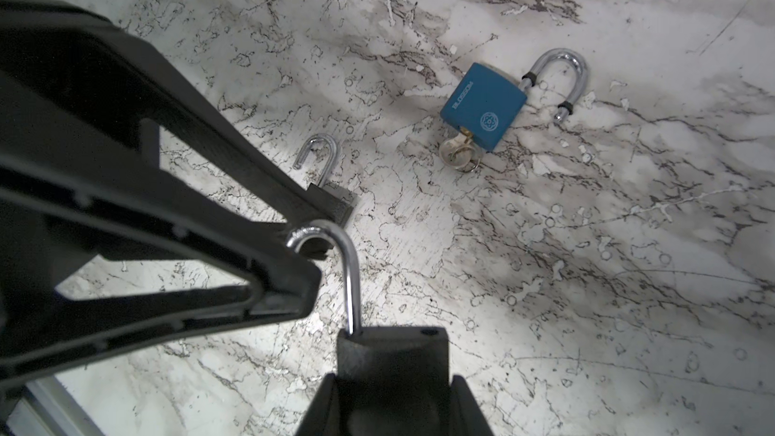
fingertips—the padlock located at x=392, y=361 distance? 1.6 centimeters
